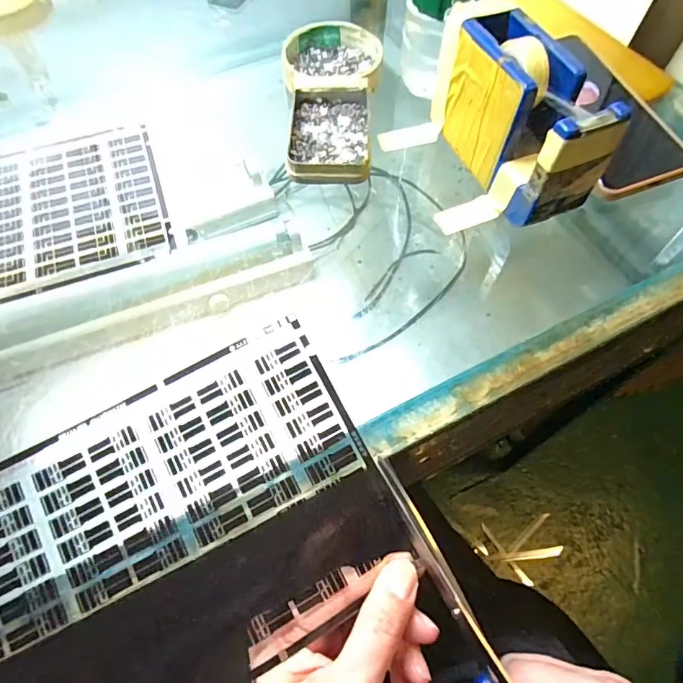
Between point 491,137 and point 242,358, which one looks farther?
point 491,137

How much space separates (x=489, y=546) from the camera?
3.097 feet

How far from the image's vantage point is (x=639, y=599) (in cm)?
90.1

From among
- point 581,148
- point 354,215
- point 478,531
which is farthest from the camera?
point 478,531

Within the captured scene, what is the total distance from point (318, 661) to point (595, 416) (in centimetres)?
103.7

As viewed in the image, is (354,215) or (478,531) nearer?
(354,215)

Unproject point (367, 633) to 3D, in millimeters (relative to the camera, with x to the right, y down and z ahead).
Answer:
(11, 125, 201)

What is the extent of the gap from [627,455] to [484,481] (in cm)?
33.8

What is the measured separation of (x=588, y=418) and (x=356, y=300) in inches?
32.30

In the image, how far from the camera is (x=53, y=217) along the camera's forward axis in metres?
0.326

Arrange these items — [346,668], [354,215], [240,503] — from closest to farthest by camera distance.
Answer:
[346,668], [240,503], [354,215]

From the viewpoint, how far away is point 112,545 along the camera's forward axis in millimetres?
219

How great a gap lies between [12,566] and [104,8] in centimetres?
64.4

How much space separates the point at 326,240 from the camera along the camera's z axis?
0.531 meters

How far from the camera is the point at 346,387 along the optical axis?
42.9 cm

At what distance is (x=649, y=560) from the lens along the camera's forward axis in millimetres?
943

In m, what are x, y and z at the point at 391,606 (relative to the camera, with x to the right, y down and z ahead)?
(0.022, 0.119, 0.210)

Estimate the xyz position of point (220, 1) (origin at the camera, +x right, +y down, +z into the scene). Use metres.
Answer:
(-0.146, -0.411, 0.565)

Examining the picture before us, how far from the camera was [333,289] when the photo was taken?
1.636 feet

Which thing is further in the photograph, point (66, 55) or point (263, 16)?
point (263, 16)

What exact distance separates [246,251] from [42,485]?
29.6 cm

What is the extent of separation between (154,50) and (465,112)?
1.726 feet

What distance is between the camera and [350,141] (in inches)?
14.09
